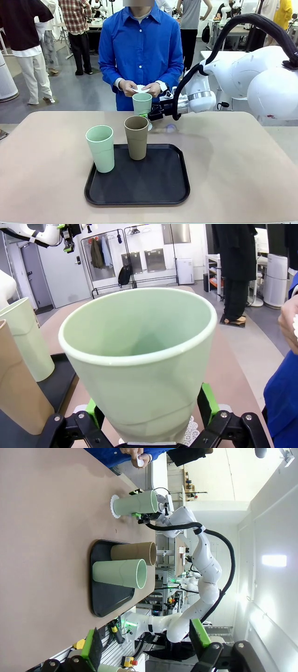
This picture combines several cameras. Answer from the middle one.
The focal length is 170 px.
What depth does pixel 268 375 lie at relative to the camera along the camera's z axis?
1.21m

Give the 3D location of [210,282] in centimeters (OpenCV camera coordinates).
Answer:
(106.6, -104.2, 272.2)

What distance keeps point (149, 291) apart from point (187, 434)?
0.534ft

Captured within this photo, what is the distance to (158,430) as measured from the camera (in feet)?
0.29

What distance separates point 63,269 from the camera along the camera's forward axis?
339.5cm

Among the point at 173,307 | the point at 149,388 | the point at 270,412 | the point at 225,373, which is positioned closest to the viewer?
the point at 149,388

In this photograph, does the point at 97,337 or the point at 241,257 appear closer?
the point at 97,337

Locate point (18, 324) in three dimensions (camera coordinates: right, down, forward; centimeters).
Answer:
(-22.2, -2.7, 22.1)

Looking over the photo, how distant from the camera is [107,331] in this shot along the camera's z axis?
11.9 cm

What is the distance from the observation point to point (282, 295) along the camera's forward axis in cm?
197.1

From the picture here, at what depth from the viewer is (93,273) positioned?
359.8 centimetres

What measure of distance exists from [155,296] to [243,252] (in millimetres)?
1807

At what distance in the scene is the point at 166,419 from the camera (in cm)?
8.4

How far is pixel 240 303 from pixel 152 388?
80.40 inches

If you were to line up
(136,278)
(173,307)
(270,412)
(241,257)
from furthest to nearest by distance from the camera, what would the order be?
(136,278) → (241,257) → (270,412) → (173,307)

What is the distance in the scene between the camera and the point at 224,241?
1.47 metres

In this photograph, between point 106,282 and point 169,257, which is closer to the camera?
point 169,257

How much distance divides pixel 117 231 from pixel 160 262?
3.933ft

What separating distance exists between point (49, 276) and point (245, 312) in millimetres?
4240

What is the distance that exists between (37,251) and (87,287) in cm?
177.9

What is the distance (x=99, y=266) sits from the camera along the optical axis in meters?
3.36

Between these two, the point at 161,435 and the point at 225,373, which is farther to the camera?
the point at 225,373

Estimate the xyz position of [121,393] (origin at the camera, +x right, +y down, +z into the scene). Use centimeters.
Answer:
(-1.2, 2.2, 6.7)
